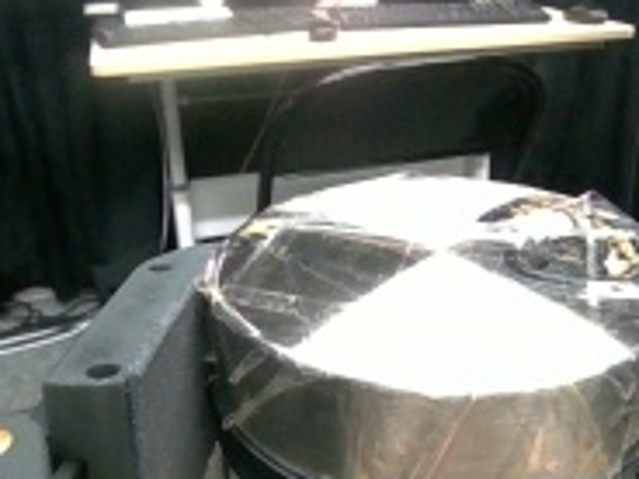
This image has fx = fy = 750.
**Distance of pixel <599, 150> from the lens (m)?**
2.16

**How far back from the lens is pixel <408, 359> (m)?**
0.07

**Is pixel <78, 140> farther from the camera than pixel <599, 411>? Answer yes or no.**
Yes.

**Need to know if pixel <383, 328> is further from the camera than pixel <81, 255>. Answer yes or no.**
No.

